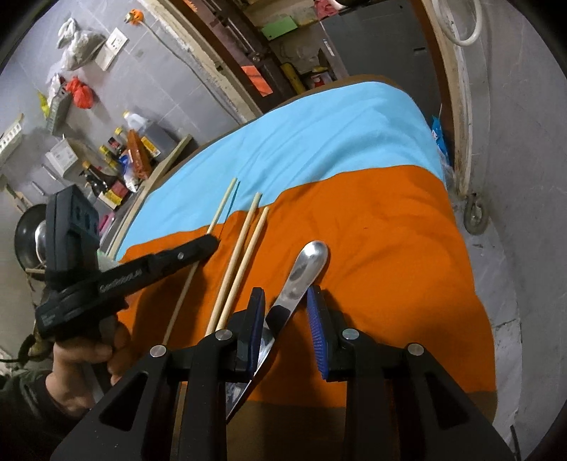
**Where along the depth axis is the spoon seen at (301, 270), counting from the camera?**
128 mm

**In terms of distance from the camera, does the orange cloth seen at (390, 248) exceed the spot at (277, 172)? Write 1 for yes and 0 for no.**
0

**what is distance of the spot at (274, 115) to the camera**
240 mm

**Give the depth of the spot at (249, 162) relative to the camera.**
230 mm

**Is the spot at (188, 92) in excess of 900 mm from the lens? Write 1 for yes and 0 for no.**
0

